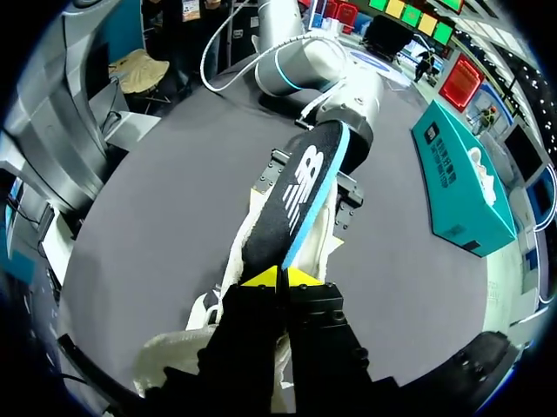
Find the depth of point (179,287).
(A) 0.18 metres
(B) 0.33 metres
A
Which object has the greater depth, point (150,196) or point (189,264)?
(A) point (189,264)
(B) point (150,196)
B
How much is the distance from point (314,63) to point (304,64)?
0.02 metres
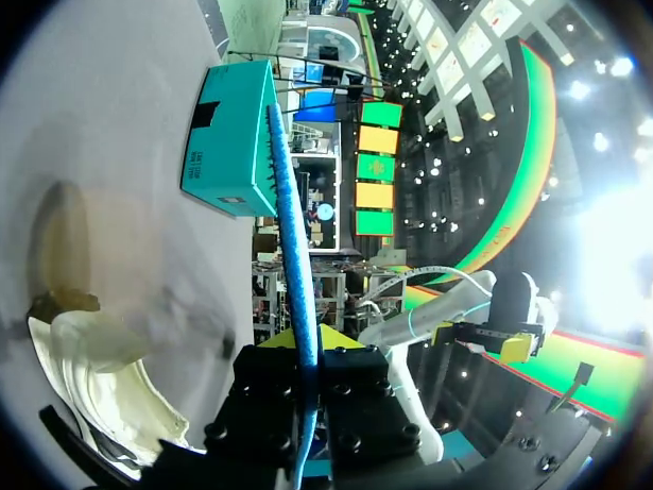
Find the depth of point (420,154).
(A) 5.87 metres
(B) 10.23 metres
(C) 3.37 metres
A
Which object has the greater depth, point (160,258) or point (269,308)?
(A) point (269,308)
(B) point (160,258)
A
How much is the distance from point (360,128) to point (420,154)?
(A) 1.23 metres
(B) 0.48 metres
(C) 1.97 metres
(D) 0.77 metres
C
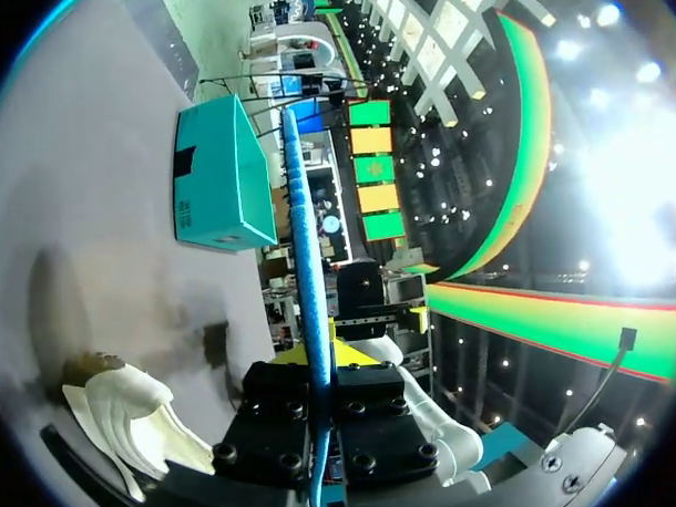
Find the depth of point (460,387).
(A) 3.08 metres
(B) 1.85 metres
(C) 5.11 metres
C
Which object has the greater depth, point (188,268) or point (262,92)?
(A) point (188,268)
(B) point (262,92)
B
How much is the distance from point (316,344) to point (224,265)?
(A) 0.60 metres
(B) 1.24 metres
A
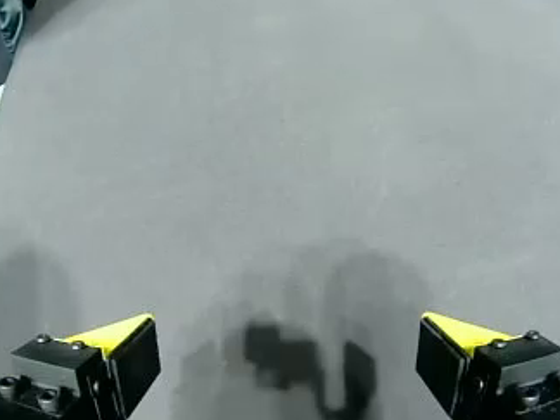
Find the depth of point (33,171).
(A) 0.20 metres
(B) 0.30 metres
B
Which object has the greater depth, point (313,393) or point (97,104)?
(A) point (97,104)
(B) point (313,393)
A
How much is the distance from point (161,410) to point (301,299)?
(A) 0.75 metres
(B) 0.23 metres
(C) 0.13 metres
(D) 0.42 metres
C
